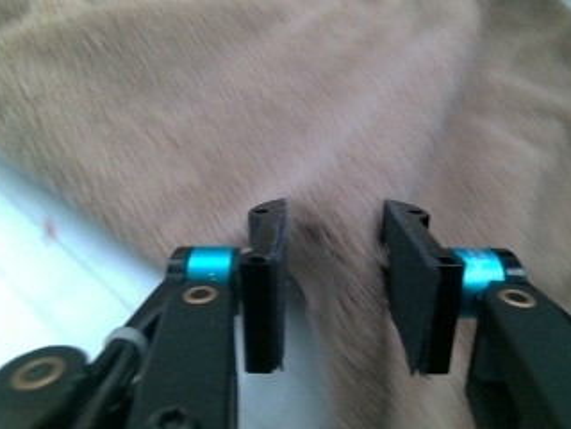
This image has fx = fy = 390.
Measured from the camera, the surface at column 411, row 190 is 17 cm away.
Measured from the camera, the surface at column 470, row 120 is 20 cm away.
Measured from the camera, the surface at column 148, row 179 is 16 cm away.
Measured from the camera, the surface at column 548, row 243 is 17 cm away.
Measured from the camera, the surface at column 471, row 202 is 17 cm away.
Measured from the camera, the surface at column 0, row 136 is 16 cm away.
